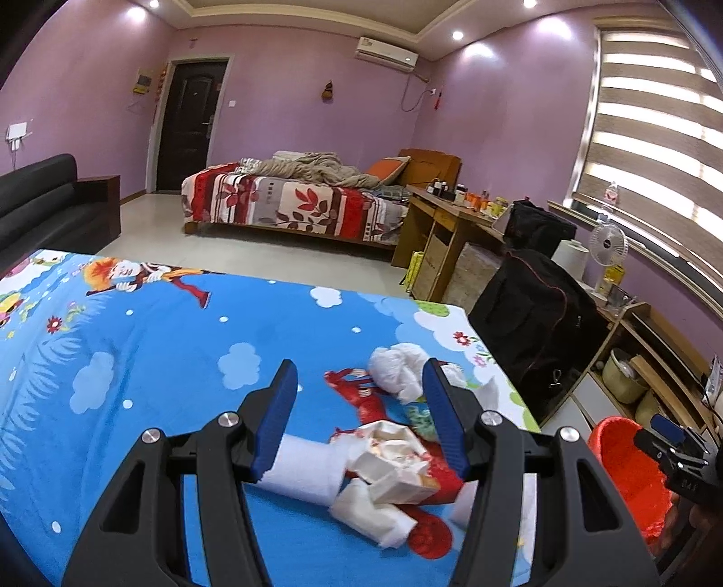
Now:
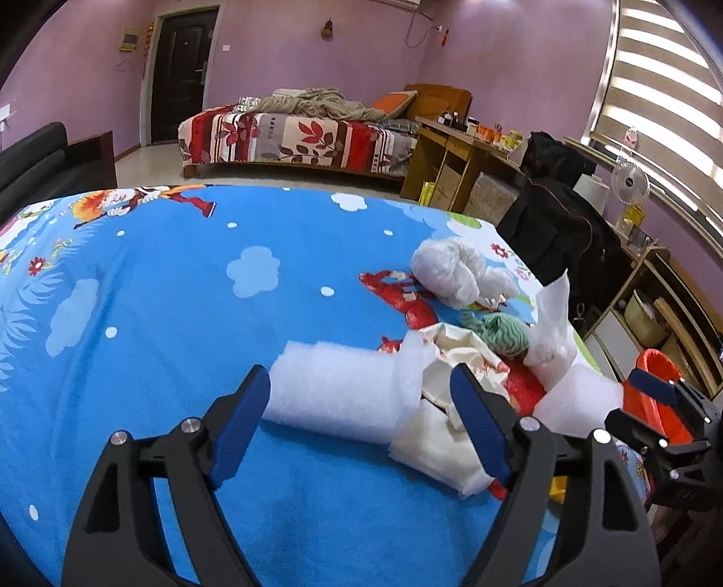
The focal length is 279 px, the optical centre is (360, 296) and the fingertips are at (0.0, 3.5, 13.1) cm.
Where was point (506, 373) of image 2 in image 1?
[427, 461]
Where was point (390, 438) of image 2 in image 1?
[329, 503]
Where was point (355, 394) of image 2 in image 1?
[303, 472]
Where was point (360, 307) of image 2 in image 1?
[321, 402]
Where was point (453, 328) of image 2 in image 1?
[391, 425]
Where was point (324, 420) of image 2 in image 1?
[282, 486]
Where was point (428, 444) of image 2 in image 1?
[355, 509]
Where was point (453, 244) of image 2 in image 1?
[400, 352]
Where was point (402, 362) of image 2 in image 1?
[335, 454]
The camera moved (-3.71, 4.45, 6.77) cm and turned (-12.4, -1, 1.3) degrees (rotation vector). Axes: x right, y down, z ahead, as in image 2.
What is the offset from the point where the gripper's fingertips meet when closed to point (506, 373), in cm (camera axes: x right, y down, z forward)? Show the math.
In image 1: (427, 461)
Lens distortion: too large to triangulate
Depth by eye ≈ 17.6 cm
Right of the camera ≈ 10.5 cm
Down from the camera ≈ 5.5 cm
Offset = (right, down, depth) - fingertips = (10.5, 5.5, 17.6) - (0.0, 3.5, 13.1) = (10.5, 2.0, 4.5) cm
Is that point where the fingertips would close? no
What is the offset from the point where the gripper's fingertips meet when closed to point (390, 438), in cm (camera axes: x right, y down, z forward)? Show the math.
In image 1: (329, 503)
Lens distortion: too large to triangulate
Depth by eye ≈ 14.9 cm
Right of the camera ≈ 1.8 cm
Down from the camera ≈ 8.4 cm
Offset = (right, down, depth) - fingertips = (1.8, 8.4, 14.9) - (0.0, 3.5, 13.1) = (1.8, 4.9, 1.8) cm
Is that point where the fingertips would close? no
